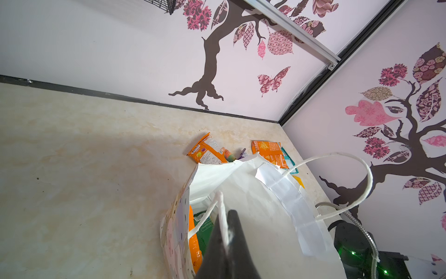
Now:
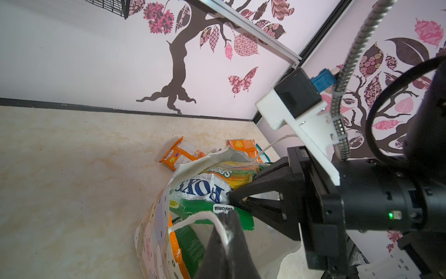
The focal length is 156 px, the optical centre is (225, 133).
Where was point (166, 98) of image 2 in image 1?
[196, 94]
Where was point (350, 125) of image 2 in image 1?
[394, 137]
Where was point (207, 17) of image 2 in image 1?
[243, 14]
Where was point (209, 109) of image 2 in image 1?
[236, 107]
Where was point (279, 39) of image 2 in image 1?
[317, 37]
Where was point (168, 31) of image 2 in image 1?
[204, 27]
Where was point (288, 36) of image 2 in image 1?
[327, 34]
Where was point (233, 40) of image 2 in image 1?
[267, 37]
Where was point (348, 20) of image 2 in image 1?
[403, 17]
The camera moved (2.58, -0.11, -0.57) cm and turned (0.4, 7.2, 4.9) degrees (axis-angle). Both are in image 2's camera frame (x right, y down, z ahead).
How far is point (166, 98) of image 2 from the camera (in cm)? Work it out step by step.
Same point in image 1: (196, 94)
Lens distortion: small
Corrected for the turn = (196, 94) rotated by (-0.4, -7.2, -4.9) degrees = (172, 97)
Parallax in x = 172 − 166 = 6 px, too small to triangulate
Estimated depth ≈ 65.7 cm
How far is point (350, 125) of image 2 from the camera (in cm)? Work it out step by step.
Same point in image 1: (394, 137)
Lens distortion: small
Corrected for the turn = (394, 137) rotated by (-0.4, -7.2, -4.9) degrees = (356, 126)
Parallax in x = 356 − 350 = 6 px, too small to triangulate
Estimated depth ≈ 72.3 cm
